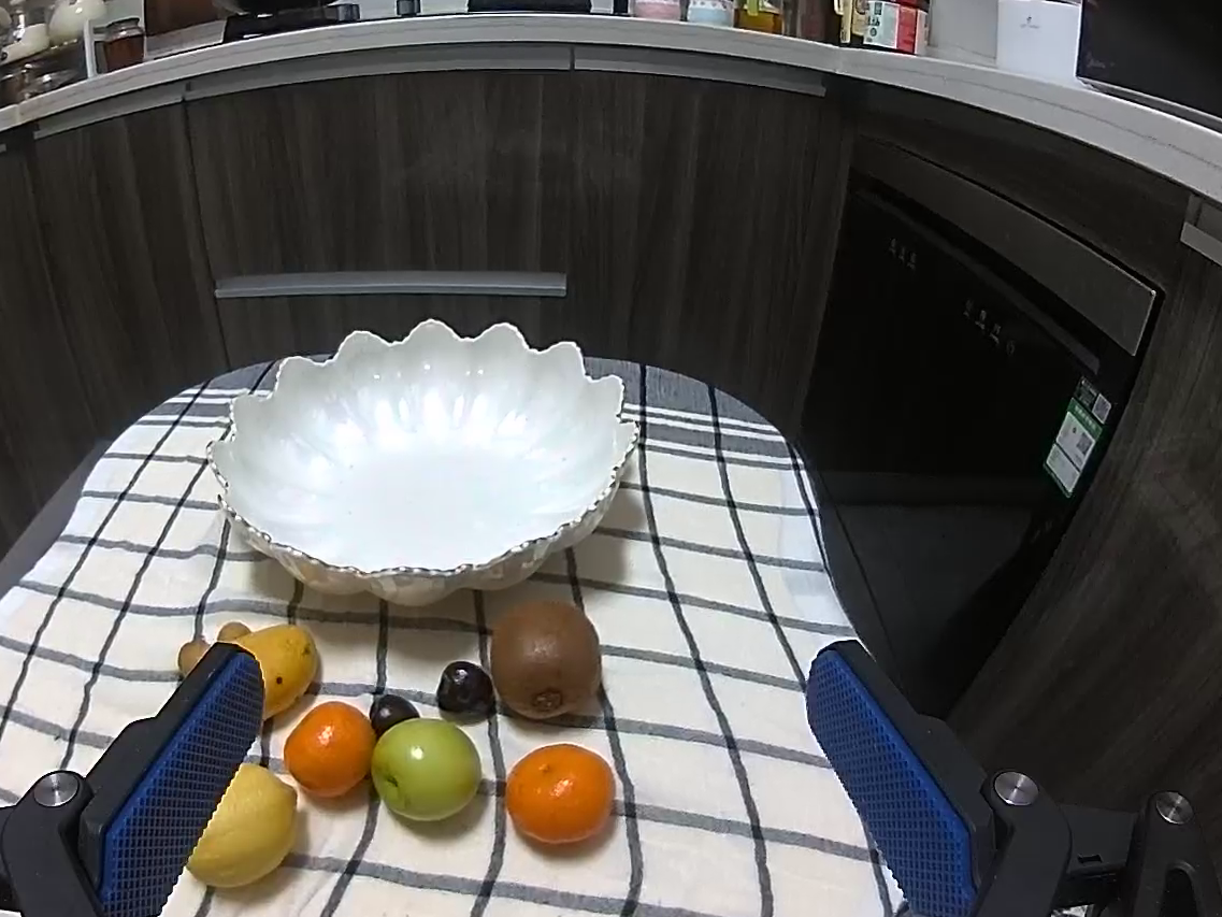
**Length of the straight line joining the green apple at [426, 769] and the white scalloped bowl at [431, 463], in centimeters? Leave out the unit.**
26.9

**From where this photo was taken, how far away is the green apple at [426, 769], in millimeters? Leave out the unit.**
255

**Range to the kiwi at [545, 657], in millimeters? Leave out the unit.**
303

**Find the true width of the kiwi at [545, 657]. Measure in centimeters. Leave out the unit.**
5.3

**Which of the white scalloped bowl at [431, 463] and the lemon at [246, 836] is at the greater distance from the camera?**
white scalloped bowl

